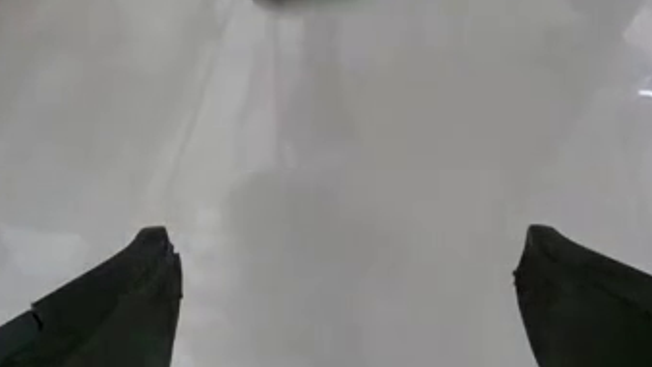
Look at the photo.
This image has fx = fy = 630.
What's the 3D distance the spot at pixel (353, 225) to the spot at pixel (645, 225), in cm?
13.6 centimeters

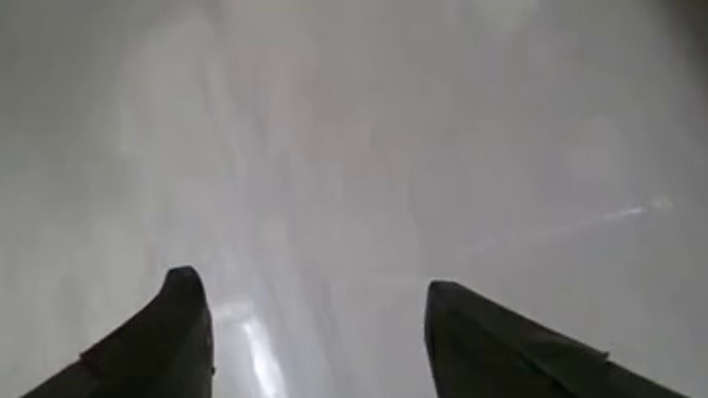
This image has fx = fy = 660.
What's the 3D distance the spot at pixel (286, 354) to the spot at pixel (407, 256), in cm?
5.3 centimeters

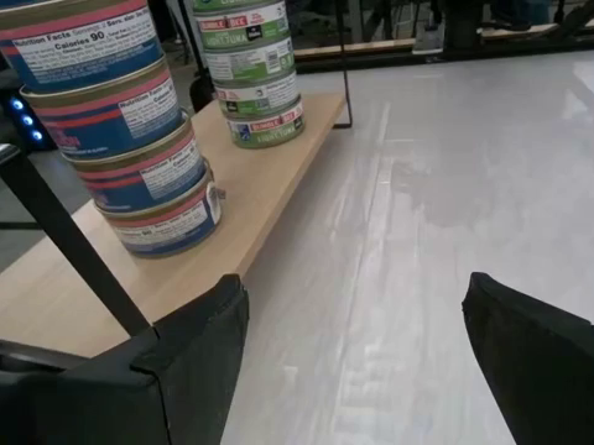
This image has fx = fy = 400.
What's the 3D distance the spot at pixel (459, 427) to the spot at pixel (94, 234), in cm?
31.2 centimeters

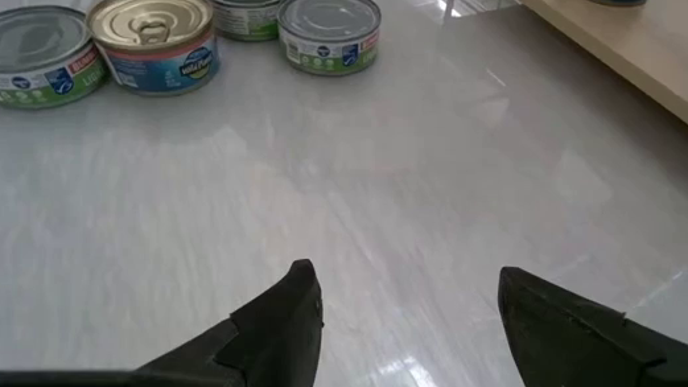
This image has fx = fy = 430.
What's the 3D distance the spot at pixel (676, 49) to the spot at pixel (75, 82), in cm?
44.4 centimeters

